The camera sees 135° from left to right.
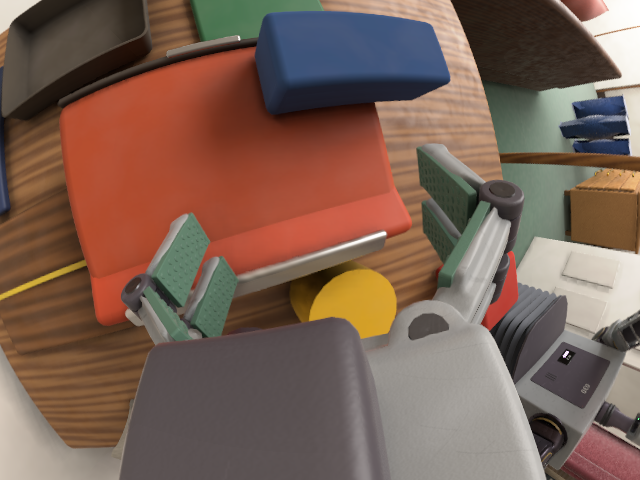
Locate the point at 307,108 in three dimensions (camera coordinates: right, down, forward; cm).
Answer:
(-0.9, -9.3, 17.6)

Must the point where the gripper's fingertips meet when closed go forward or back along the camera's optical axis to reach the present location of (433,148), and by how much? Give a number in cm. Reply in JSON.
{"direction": "back", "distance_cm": 3.1}

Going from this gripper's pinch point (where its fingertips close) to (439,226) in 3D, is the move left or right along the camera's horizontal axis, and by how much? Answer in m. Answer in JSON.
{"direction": "right", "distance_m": 0.058}

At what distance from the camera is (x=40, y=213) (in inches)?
6.88

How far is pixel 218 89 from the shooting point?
0.530ft

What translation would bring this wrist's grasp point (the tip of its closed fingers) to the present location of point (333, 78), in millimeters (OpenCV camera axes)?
(11, -80, -3)

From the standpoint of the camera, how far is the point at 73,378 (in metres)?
0.211

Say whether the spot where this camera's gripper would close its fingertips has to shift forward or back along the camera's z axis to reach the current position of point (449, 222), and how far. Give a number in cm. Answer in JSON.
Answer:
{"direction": "back", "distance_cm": 2.3}

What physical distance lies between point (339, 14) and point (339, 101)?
0.207 feet

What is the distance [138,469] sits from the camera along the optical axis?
0.018 meters

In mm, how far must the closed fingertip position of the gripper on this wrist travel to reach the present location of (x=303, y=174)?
66

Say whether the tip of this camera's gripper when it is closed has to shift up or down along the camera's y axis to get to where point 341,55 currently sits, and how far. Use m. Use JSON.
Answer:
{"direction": "up", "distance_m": 0.096}

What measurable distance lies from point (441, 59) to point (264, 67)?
0.125 m

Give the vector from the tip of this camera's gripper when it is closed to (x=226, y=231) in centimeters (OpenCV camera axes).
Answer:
(-6.0, 0.4, 4.3)

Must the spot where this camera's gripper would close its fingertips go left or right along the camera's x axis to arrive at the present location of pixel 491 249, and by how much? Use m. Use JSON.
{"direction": "right", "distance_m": 0.050}

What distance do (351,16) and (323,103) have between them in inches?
2.55

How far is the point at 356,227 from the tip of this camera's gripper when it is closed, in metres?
0.069

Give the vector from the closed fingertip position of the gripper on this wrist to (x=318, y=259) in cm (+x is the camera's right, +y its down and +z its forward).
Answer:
(0.3, 2.2, 3.9)

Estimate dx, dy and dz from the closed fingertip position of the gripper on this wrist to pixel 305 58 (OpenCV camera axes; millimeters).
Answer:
(-4, -89, -10)

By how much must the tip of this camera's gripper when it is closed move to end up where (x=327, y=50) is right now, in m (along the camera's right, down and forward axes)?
(0.008, -0.098, -0.008)
